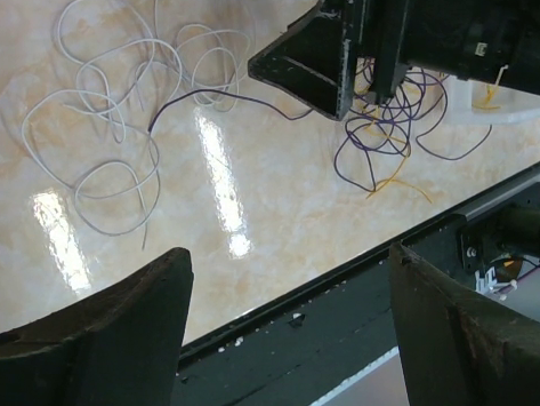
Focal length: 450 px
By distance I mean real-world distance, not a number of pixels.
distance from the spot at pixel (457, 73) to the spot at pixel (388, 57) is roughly 4.0 centimetres
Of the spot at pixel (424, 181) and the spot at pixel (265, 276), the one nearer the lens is the spot at pixel (265, 276).
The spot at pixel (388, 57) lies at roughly 24.5 centimetres from the camera.
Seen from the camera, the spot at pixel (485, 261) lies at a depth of 59.0 centimetres.
